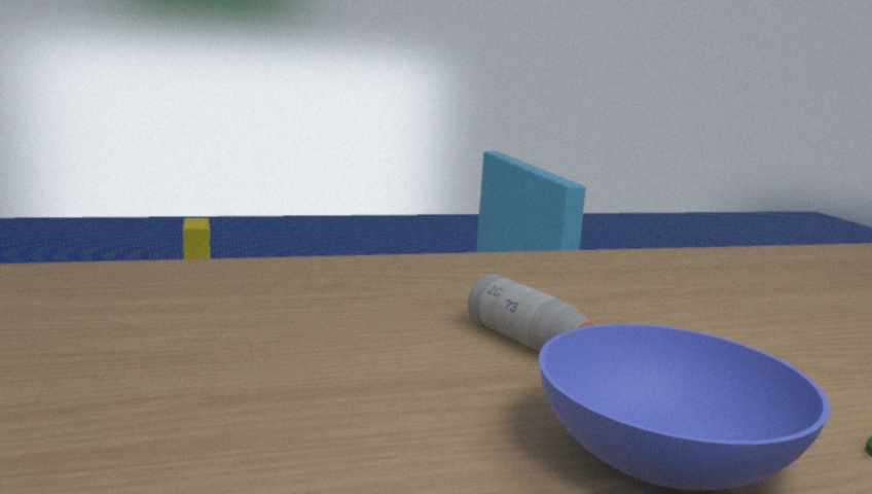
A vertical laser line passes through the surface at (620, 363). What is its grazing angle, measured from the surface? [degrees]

roughly 35°

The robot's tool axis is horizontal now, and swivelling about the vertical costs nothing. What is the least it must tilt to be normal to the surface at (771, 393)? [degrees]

roughly 25°

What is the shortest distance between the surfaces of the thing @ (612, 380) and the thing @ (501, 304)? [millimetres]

roughly 30 mm

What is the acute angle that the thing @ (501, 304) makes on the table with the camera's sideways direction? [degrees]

roughly 53°

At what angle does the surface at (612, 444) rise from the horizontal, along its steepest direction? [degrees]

roughly 66°

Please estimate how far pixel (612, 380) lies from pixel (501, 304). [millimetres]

roughly 124 mm

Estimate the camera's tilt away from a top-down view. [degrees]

roughly 75°

